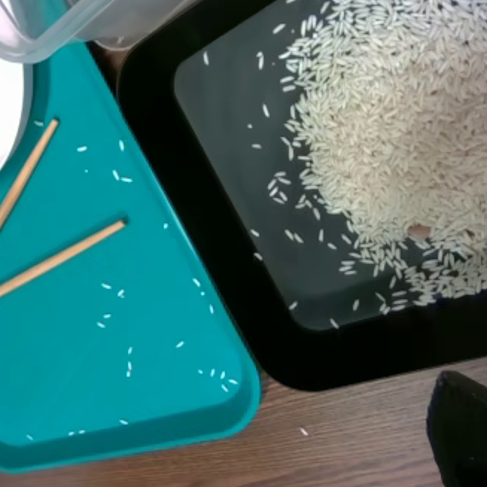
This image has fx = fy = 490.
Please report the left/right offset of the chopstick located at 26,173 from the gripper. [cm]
10.9 cm to the left.

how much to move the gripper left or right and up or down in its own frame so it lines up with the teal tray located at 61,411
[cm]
10.5 cm to the left, then 22.1 cm down.

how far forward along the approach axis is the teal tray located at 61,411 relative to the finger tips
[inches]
Roughly 8.1 in.

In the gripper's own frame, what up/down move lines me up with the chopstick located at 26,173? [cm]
3.0 cm down.

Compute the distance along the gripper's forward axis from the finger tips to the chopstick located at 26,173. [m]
Roughly 0.217 m.

